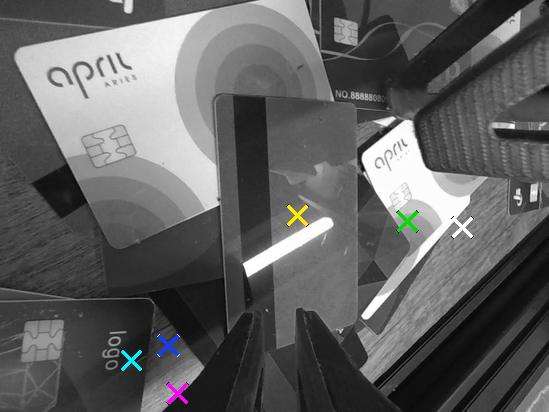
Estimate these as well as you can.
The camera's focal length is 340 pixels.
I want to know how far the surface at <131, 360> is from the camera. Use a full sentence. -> Seen from the camera, the surface at <131, 360> lies at a depth of 9.7 cm.
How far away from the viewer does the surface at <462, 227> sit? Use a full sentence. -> From the viewpoint of this photo, the surface at <462, 227> is 17.2 cm away.
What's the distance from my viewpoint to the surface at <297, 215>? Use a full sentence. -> The distance between the camera and the surface at <297, 215> comes out to 11.8 cm.
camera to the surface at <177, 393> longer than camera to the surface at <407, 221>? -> No.
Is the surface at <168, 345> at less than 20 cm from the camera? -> Yes.
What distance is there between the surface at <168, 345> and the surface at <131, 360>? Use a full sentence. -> From the surface at <168, 345> to the surface at <131, 360> it is 1.1 cm.
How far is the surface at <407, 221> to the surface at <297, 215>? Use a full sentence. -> The actual distance between the surface at <407, 221> and the surface at <297, 215> is close to 5.8 cm.
